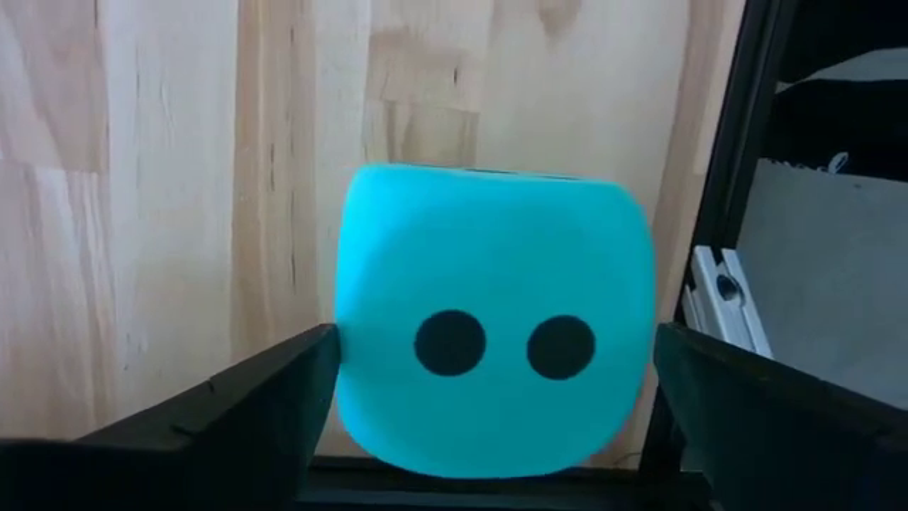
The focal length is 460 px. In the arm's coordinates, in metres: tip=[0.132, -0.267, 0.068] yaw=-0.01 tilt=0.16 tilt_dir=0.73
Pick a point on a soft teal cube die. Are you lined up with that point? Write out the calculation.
Soft teal cube die: pixel (490, 256)
Spot straight below the gripper: (500, 339)
Gap right in the image: about -0.004 m
Gap up in the image: about 0.021 m
Image right, in the arm's axes = (cos(yaw), sin(yaw)) = (cos(-0.01), sin(-0.01)) = (1.000, -0.010)
Image up, in the arm's axes = (-sin(yaw), cos(yaw)) = (0.010, 1.000)
Move = gap right * image right + gap up * image up = -0.004 * (1.000, -0.010) + 0.021 * (0.010, 1.000) = (-0.004, 0.021) m
New position = tip + move = (0.132, -0.267) + (-0.004, 0.021) = (0.128, -0.246) m
Distance to move = sqrt((-0.004)^2 + 0.021^2) = 0.021 m
Lined up (within 0.02 m)? 0.021 >= 0.02, so no
